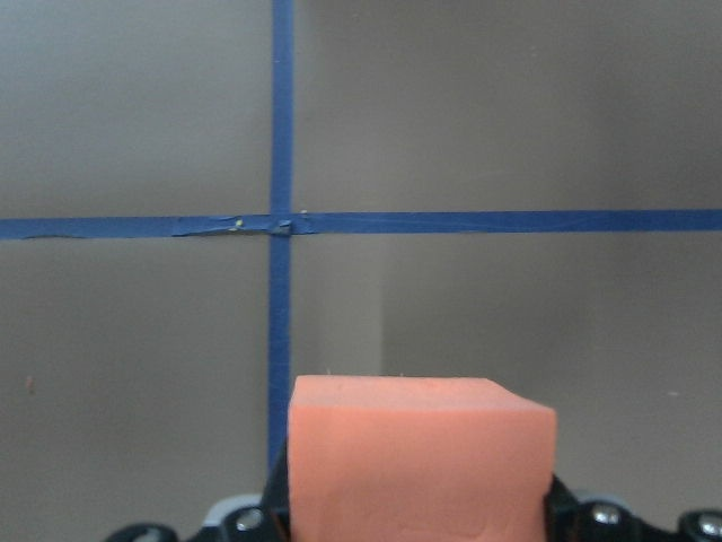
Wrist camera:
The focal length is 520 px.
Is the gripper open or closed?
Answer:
Partly open, around a block
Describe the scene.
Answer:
A pale orange block sits at the bottom of the view, between the dark parts of a gripper. Behind it is a plain grey-brown surface marked with two strips of blue tape that cross each other.
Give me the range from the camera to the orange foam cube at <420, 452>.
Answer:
11.1 centimeters
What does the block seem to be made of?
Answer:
Foam
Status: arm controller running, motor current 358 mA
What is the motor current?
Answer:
358 mA
